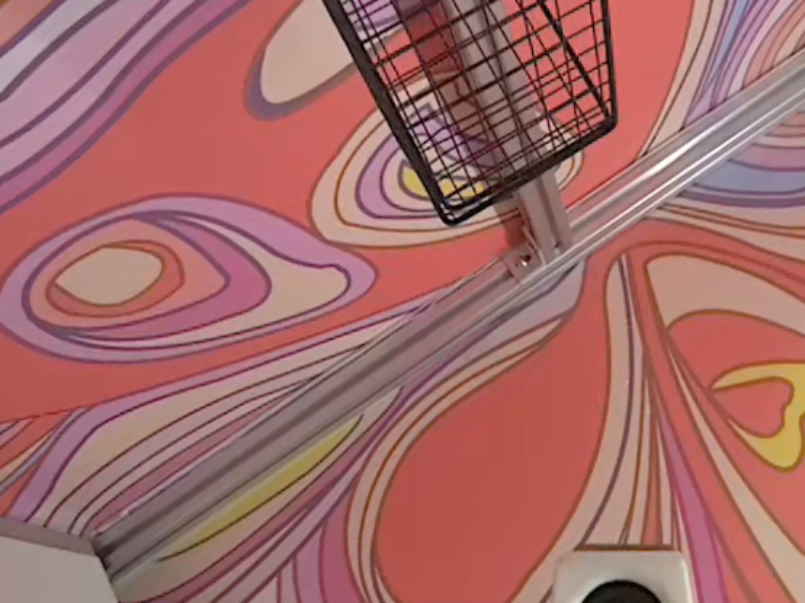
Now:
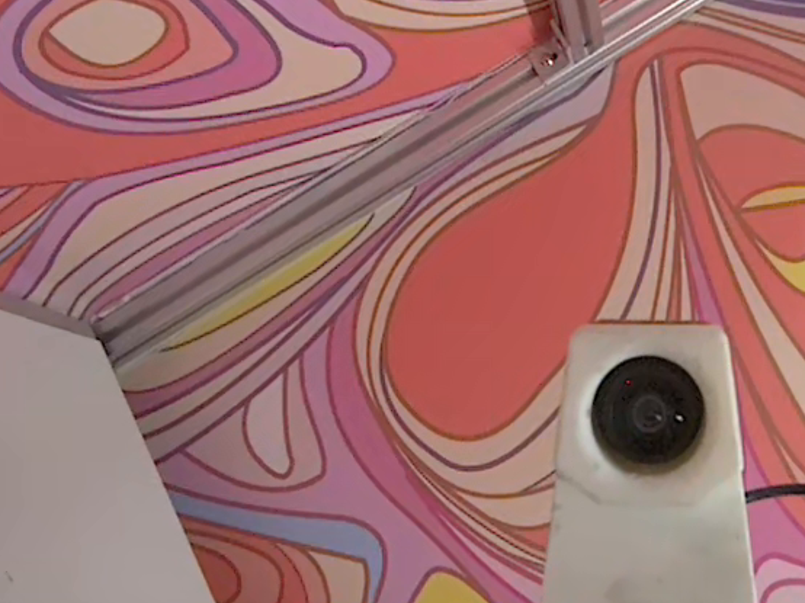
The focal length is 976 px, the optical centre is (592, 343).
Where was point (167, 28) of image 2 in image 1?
[164, 267]
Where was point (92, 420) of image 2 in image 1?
out of view
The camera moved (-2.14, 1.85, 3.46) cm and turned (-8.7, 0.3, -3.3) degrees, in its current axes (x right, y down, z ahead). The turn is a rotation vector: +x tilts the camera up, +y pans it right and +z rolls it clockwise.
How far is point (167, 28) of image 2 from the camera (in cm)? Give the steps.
Match in image 1: (164, 267)
Lens distortion: small, but non-square pixels can throw off triangulation
Depth by eye ≈ 58.0 cm
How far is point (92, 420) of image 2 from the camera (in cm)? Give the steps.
Match in image 1: out of view, so can't triangulate
Depth by eye ≈ 68.5 cm
